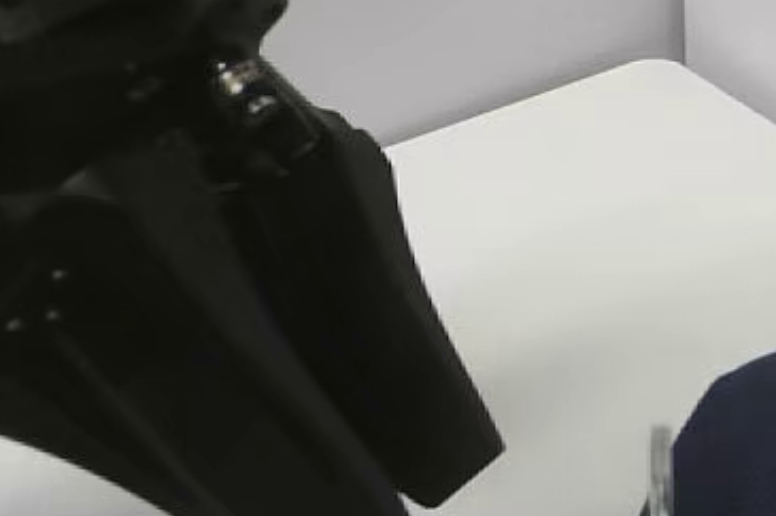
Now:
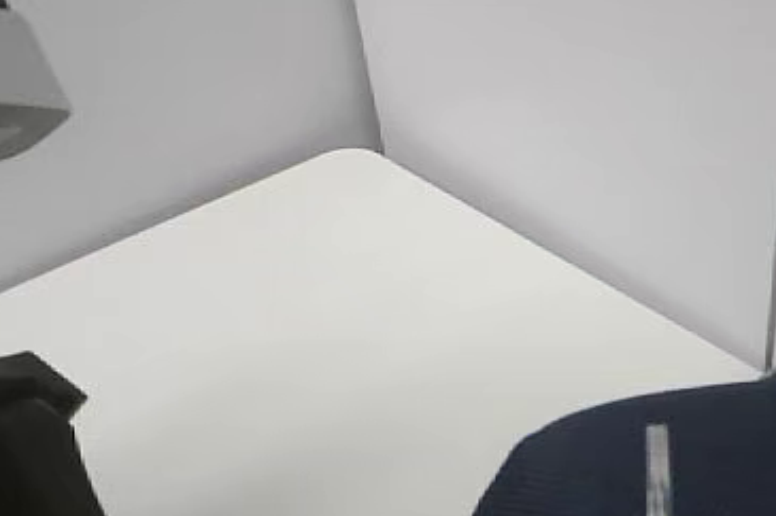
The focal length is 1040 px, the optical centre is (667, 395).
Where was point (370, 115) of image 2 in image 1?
[679, 28]
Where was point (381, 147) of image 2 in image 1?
[687, 59]
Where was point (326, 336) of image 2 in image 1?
[624, 232]
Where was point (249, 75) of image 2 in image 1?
out of view
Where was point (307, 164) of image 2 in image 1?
[617, 71]
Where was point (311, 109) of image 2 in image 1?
[628, 16]
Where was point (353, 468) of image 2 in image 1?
[643, 356]
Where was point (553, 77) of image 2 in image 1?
out of view
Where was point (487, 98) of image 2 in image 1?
out of view
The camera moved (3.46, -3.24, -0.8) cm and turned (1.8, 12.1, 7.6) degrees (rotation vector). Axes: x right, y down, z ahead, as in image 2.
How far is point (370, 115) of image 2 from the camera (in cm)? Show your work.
Same point in image 1: (679, 28)
Lens distortion: small
Corrected for the turn = (679, 28) rotated by (-1.8, -12.1, -7.6) degrees = (410, 72)
Parallax in y = 72 - 115 = -43 px
Pixels from centre = 72 - 395 = -323 px
Depth = (focal length * move down - pixels from centre * move ahead) / parallax = (1040 * (-3.24) - (-323) * (-0.8)) / (-43) = (-3369.6 - 258.4) / (-43) = -3628 / (-43) = 84.4 cm
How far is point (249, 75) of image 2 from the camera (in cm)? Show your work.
Same point in image 1: out of view, so can't triangulate
Depth ≈ 74.5 cm
